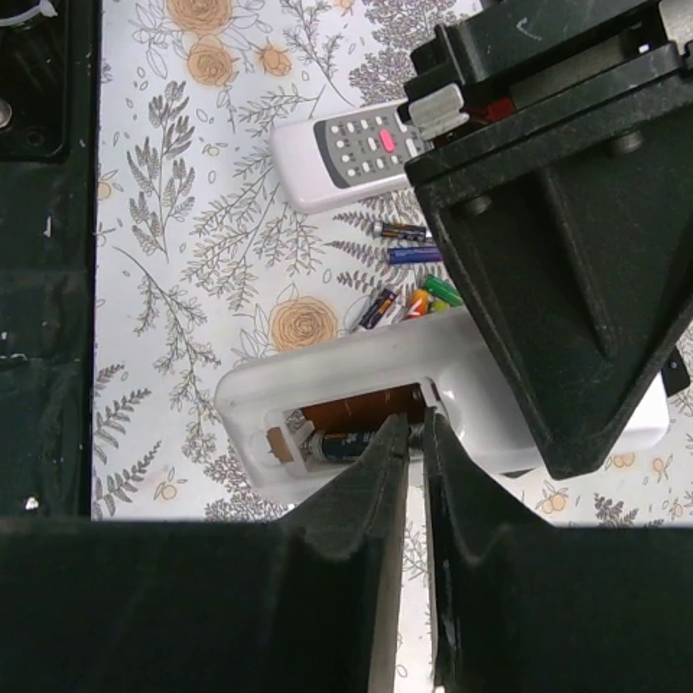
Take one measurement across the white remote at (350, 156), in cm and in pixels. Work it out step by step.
Physical size ≈ 5.3 cm
Edges: (341, 114), (359, 198)
Apparent size = √((359 - 341)² + (198 - 114)²) = 86 px
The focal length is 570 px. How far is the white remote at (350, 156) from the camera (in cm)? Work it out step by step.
Distance = focal length · physical size / apparent size = 570 · 5.3 / 86 = 35.1 cm
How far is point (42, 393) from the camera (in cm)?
30.0
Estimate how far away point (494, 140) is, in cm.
9.9
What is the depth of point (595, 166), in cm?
10.9
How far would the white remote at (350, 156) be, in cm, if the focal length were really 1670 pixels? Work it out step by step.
Distance = focal length · physical size / apparent size = 1670 · 5.3 / 86 = 102.9 cm
